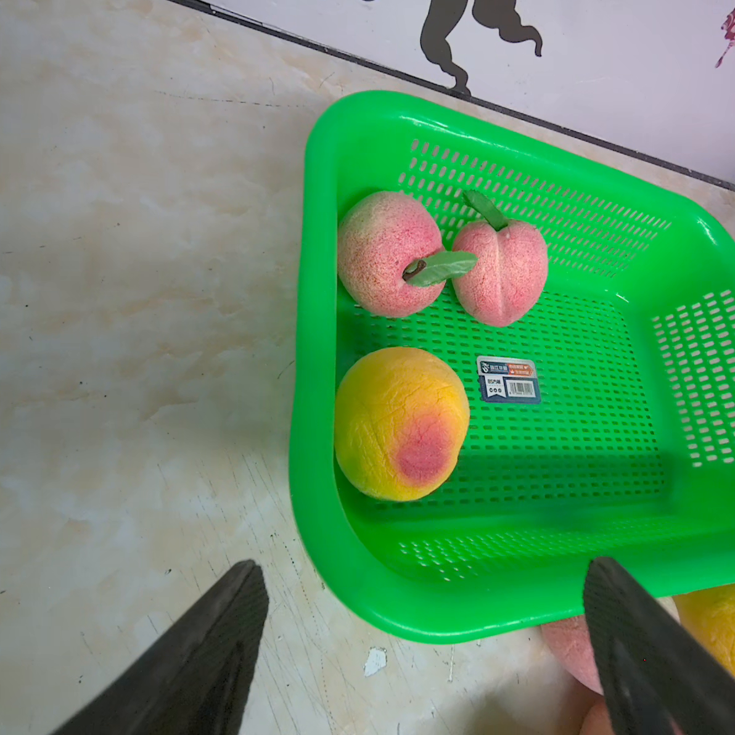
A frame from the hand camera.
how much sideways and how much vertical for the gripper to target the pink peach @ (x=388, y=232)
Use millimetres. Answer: left by 17 millimeters, up by 39 millimeters
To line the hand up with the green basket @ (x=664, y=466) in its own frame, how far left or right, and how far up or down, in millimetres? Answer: right by 214 millimeters, down by 158 millimeters
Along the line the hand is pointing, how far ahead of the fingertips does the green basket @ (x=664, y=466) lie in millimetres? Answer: around 216 millimeters
